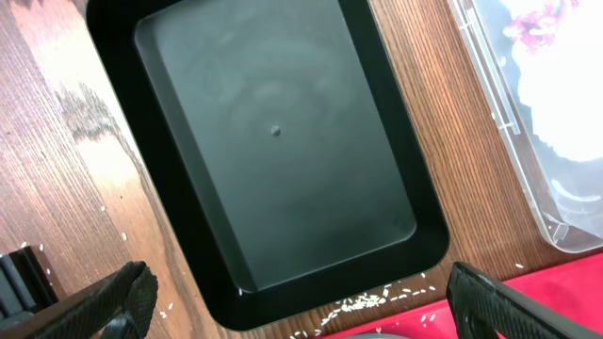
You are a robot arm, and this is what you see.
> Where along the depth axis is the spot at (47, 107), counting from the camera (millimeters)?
265
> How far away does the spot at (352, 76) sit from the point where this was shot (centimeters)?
24.8
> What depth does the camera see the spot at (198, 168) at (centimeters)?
26.2
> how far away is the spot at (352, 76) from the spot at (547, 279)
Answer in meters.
0.239
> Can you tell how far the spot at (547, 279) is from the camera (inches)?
10.2
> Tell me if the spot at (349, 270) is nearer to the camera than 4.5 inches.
No.
